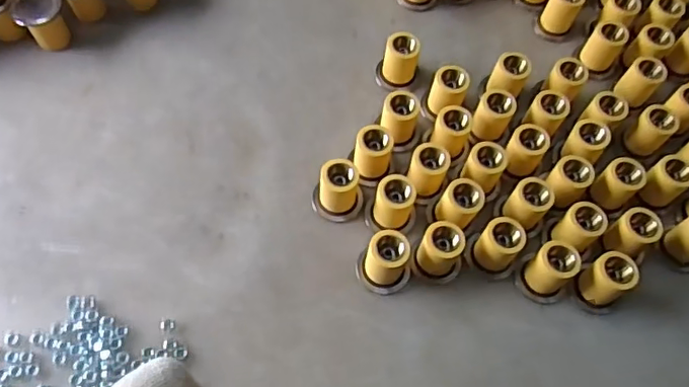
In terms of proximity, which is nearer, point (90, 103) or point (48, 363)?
point (48, 363)

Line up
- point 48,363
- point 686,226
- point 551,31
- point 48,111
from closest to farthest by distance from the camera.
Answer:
point 48,363, point 686,226, point 48,111, point 551,31

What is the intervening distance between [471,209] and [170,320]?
0.177 metres

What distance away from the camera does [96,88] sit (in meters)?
0.380

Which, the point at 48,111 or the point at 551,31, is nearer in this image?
the point at 48,111

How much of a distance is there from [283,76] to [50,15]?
157mm

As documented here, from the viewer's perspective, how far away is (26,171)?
34.7 centimetres

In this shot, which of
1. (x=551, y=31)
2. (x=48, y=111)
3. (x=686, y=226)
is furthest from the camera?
(x=551, y=31)

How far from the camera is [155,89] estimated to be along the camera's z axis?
38.3 cm

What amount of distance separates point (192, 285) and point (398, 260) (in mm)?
117

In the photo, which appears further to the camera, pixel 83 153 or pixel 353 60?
pixel 353 60

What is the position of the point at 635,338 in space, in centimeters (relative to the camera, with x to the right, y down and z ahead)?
(16.4, 8.2, 32.0)

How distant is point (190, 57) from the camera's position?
15.55 inches

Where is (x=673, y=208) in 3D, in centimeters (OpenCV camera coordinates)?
(21.0, 0.9, 36.2)

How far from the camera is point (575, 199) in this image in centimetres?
33.1

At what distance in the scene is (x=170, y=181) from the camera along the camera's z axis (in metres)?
0.351

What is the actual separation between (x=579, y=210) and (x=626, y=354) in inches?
3.29

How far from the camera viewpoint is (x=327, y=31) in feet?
1.328

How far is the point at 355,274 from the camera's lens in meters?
0.325

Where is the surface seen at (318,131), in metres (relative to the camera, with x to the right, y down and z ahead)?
(-0.017, -0.041, 0.370)

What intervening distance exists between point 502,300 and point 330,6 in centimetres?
24.0

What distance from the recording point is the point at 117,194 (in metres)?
0.346

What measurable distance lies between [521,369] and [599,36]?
23.0 centimetres
